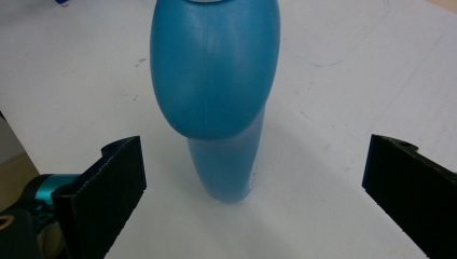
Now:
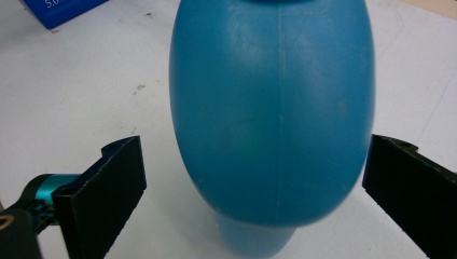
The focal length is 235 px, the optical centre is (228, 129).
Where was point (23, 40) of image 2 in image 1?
[36, 13]
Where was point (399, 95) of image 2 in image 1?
[372, 76]
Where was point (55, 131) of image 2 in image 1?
[68, 96]
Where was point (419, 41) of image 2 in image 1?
[401, 26]
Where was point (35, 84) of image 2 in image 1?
[49, 55]
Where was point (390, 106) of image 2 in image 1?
[362, 85]
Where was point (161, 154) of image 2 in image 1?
[158, 119]
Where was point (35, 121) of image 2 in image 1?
[50, 87]
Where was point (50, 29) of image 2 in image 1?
[60, 3]
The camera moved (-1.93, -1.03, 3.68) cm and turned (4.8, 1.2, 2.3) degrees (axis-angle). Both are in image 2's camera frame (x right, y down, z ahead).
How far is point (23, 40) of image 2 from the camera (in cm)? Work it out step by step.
Match in image 1: (36, 13)
Lens distortion: small
Corrected for the turn = (36, 13) rotated by (-4.8, -1.2, -2.3) degrees = (31, 42)
Parallax in x = 31 - 23 = 8 px, too small to triangulate
Depth by eye ≈ 33.1 cm
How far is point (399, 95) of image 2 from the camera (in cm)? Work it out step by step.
Match in image 1: (372, 76)
Lens distortion: small
Corrected for the turn = (372, 76) rotated by (-4.8, -1.2, -2.3) degrees = (361, 91)
Parallax in x = 361 - 399 = -38 px
Pixels from centre = 361 - 228 = 133 px
Depth = (focal length * move right - pixels from centre * move ahead) / parallax = (235 * (-1.93) - 133 * 3.68) / (-38) = (-453.55 - 489.44) / (-38) = -942.99 / (-38) = 24.8 cm
